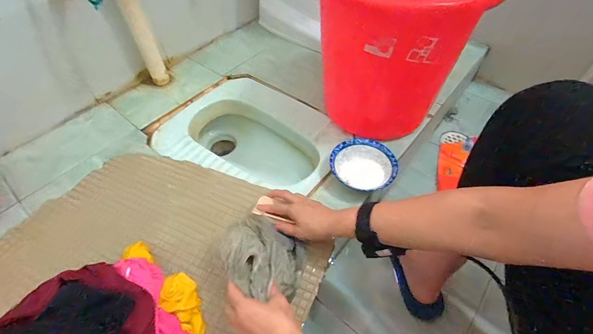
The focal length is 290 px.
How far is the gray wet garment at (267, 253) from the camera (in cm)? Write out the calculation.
Opposite edges: (262, 216), (262, 302)
Actual size: about 14.1 cm
Size in the image = 302 - 216 = 86 px
Distance from the camera = focal length * actual size / size in the image = 290 * 14.1 / 86 = 47.5 cm
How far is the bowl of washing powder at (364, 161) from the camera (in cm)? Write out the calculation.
Opposite edges: (329, 164), (398, 164)
Actual size: about 15.5 cm
Size in the image = 398 - 329 = 69 px
Distance from the camera = focal length * actual size / size in the image = 290 * 15.5 / 69 = 65.1 cm
